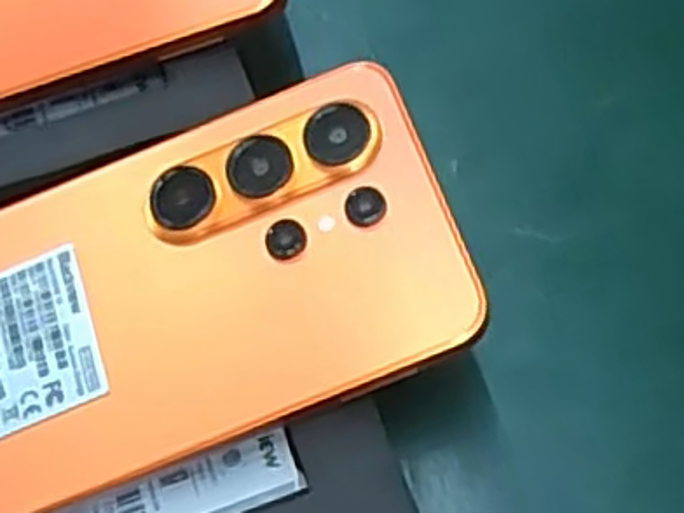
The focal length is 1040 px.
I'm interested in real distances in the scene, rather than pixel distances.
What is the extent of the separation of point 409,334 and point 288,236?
3.8cm

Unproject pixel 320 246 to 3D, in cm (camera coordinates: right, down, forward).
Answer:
(-0.5, -0.2, 23.8)

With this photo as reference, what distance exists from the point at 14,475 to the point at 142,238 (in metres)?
0.06

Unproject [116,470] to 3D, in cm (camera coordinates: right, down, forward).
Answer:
(-4.9, 4.6, 22.8)

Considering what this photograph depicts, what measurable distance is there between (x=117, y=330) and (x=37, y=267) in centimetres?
2.8

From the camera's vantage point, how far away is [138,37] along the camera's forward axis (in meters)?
0.27

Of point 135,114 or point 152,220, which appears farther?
point 135,114

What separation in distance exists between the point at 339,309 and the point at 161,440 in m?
0.05

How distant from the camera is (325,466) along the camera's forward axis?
0.23m

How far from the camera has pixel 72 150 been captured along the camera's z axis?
0.879 ft

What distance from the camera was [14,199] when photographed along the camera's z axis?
0.26 m

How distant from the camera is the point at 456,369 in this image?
0.886 ft

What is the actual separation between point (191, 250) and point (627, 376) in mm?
116

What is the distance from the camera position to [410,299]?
22.8 cm

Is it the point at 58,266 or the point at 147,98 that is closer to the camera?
the point at 58,266

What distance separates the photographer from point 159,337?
238 mm

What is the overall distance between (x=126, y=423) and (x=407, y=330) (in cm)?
6.5

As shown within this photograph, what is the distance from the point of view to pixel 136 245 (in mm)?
247

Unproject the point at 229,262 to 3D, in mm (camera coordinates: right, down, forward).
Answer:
(-26, 1, 242)

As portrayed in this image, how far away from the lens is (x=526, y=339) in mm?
272
